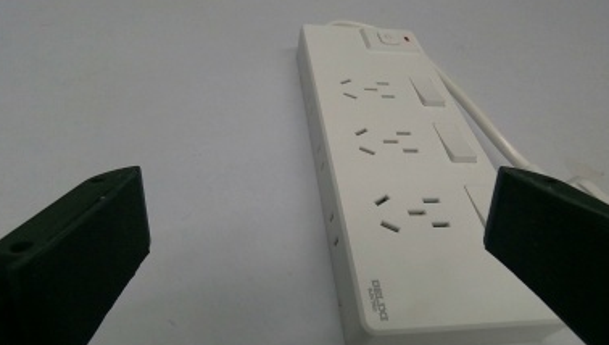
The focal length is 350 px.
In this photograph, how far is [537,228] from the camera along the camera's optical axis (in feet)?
0.259

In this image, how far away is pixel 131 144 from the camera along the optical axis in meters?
0.194

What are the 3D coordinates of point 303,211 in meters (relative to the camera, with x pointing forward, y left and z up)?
(0.179, 0.001, -0.020)

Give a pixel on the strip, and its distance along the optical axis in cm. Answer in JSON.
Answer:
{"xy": [401, 182], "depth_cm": 16.7}

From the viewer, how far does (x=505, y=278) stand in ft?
0.459

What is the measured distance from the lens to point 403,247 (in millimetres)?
144

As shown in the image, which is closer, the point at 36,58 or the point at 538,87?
the point at 36,58

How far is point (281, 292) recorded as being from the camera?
150 mm

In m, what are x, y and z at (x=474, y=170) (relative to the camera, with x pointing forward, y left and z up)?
(0.177, -0.085, 0.001)

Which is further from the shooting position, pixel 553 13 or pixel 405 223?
pixel 553 13

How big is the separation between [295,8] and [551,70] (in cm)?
22.7

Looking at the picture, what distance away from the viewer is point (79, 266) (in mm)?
65

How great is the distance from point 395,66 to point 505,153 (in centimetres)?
8.6

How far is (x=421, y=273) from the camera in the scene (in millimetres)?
137

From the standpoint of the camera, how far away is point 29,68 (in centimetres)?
22.5

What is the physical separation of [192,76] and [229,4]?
11.3cm

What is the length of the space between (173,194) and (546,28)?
1.271ft

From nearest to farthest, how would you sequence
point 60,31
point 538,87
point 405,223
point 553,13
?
point 405,223
point 60,31
point 538,87
point 553,13
